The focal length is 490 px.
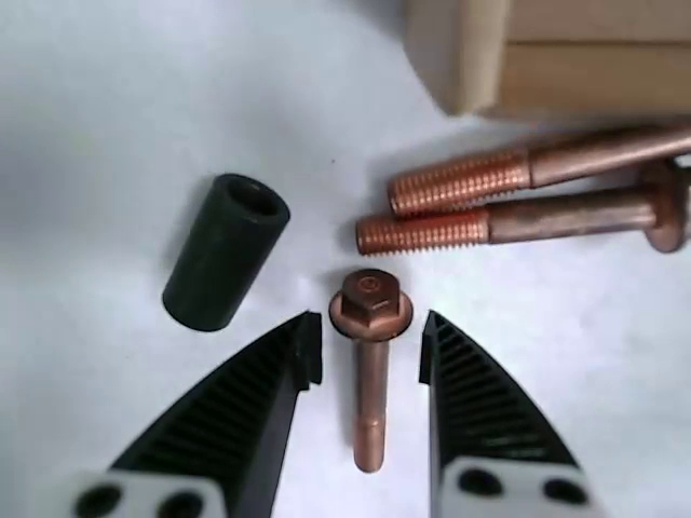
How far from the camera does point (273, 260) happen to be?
0.13 meters

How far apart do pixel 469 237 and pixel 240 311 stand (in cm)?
6.7

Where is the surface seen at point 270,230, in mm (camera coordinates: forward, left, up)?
(109, 17, 6)

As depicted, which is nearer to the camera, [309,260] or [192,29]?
[192,29]

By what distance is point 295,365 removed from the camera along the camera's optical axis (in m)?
0.12

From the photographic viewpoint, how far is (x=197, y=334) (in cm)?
14.4

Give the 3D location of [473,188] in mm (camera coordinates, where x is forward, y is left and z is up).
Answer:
(108, -28, 16)

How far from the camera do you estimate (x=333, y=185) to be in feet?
0.40

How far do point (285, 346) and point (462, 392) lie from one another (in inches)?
1.70

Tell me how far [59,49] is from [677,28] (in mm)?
116

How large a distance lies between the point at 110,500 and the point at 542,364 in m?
0.12

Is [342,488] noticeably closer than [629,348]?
No

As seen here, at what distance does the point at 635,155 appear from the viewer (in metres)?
0.10

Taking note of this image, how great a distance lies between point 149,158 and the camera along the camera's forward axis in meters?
0.12

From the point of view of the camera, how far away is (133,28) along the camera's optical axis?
105 mm

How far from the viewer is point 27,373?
0.15 meters

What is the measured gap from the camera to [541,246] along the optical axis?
127 mm

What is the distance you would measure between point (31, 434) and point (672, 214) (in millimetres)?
199

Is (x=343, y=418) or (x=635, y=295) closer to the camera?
(x=635, y=295)

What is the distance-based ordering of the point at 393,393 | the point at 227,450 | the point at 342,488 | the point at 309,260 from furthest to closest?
1. the point at 342,488
2. the point at 393,393
3. the point at 309,260
4. the point at 227,450

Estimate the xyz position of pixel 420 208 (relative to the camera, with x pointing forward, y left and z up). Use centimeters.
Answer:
(11.3, -1.7, 1.2)

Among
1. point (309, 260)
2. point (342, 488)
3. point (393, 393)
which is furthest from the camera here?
point (342, 488)

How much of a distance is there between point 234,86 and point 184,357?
82mm
